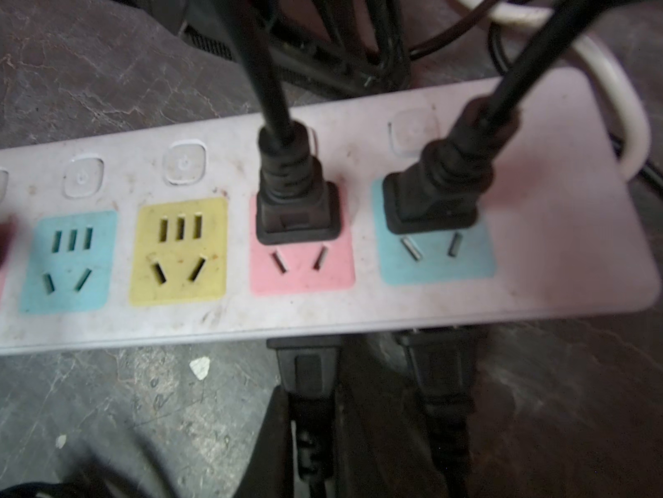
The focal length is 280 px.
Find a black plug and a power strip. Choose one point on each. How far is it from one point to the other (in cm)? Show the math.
Black plug: at (433, 194), depth ~ 6.9 cm
Power strip: at (129, 211), depth ~ 9.9 cm
Offset in the image plane ~ 9.5 cm
Depth offset = 9.9 - 6.9 = 3.0 cm
Straight-line distance = sqrt(offset in the image plane**2 + depth offset**2) = sqrt(9.5**2 + 3.0**2) = 10.0 cm
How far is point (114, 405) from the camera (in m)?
0.116
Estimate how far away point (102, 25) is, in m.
0.173
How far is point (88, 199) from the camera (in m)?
0.101
